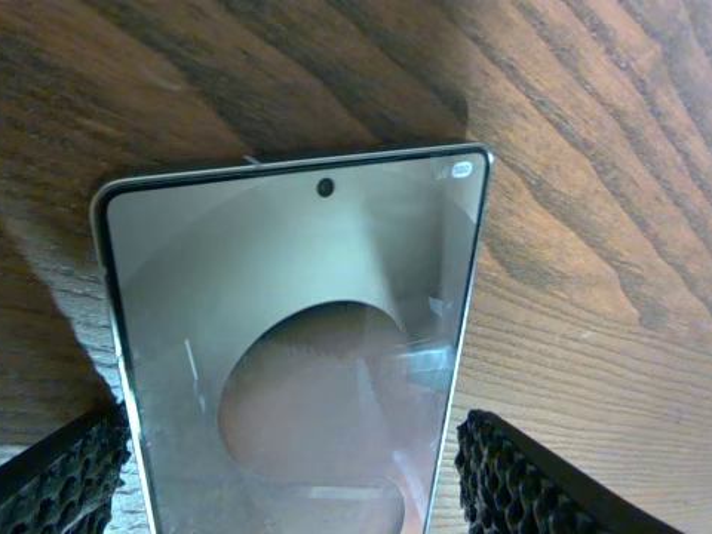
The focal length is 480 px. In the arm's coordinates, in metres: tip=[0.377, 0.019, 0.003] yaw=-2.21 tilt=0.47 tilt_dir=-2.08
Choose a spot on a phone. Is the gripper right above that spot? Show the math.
Phone: at (289, 266)
Going straight down, the gripper lands at: (263, 402)
Error right in the picture: about 0.005 m
Error up in the picture: about 0.031 m
Picture right, in the arm's axes = (cos(yaw), sin(yaw)) = (cos(-2.21), sin(-2.21)) = (-0.597, -0.803)
Picture up, in the arm's axes = (-sin(yaw), cos(yaw)) = (0.803, -0.597)
Move = error right * picture right + error up * picture up = 0.005 * (-0.597, -0.803) + 0.031 * (0.803, -0.597) = (0.022, -0.023) m
New position = tip + move = (0.377, 0.019) + (0.022, -0.023) = (0.399, -0.004) m
Distance to move = sqrt(0.022^2 + (-0.023)^2) = 0.032 m
Lined up (within 0.02 m)? 0.032 >= 0.02, so no
